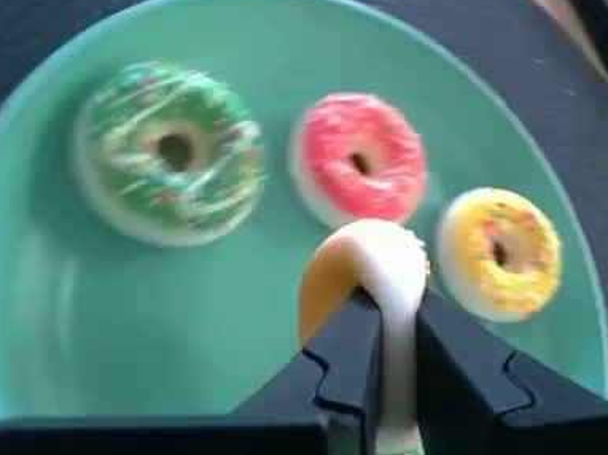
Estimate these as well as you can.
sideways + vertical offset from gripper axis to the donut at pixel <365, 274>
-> left: 0.008m, up: 0.011m
